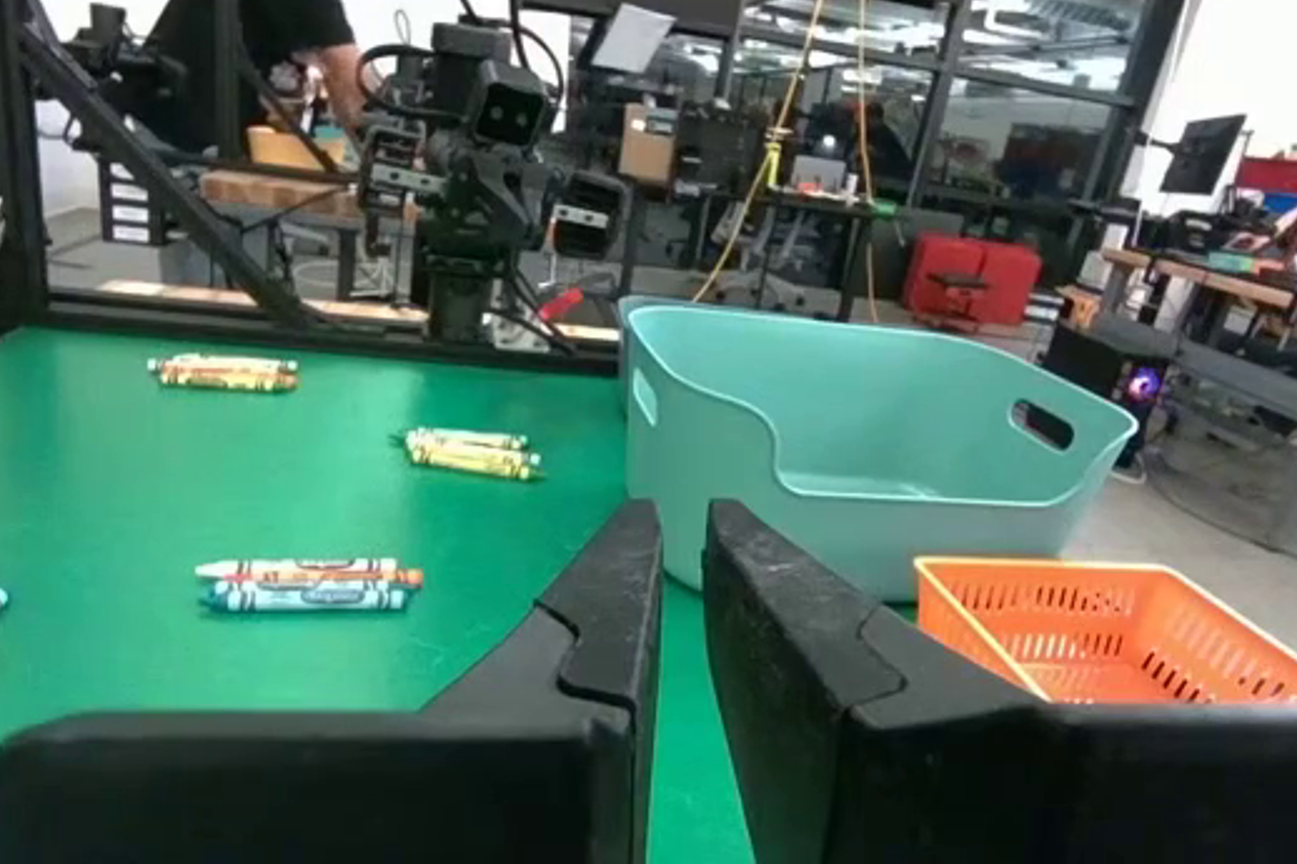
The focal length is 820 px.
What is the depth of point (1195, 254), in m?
3.192
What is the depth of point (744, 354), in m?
0.558
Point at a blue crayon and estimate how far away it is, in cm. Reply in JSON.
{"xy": [231, 597], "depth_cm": 36.9}
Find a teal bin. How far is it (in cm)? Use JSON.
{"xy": [892, 439], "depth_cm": 59.7}
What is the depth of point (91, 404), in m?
0.548
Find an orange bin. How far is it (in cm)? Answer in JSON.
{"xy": [1100, 634], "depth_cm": 41.9}
